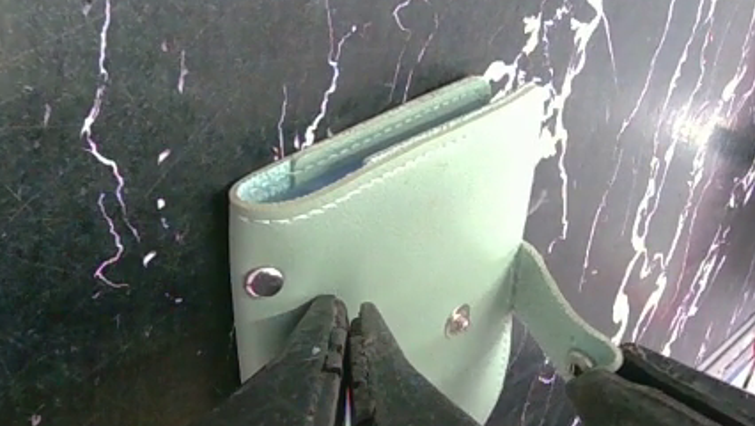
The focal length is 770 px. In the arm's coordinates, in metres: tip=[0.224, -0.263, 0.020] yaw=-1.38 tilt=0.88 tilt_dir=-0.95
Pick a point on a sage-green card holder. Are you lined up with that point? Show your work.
Sage-green card holder: pixel (397, 215)
Spot straight below the gripper: (308, 293)
Offset right in the image ≈ 0.015 m
Offset up in the image ≈ 0.015 m
Image right, in the arm's axes = (cos(yaw), sin(yaw)) = (cos(-1.38), sin(-1.38)) = (0.190, -0.982)
Image up, in the arm's axes = (-sin(yaw), cos(yaw)) = (0.982, 0.190)
Move = offset right × image right + offset up × image up = 0.015 × (0.190, -0.982) + 0.015 × (0.982, 0.190) = (0.018, -0.012) m
Target = tip + move = (0.224, -0.263) + (0.018, -0.012) = (0.242, -0.275) m
Distance to move = √(0.018² + (-0.012)²) = 0.022 m
Lined up (within 0.02 m)? 0.022 ≥ 0.02, so no
